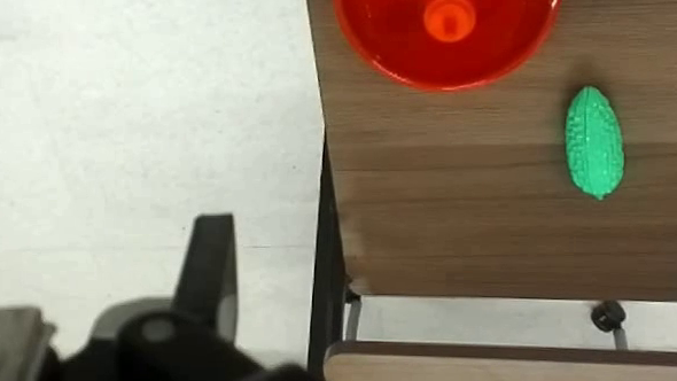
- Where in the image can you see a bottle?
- not visible
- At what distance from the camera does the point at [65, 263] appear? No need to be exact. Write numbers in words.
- six feet
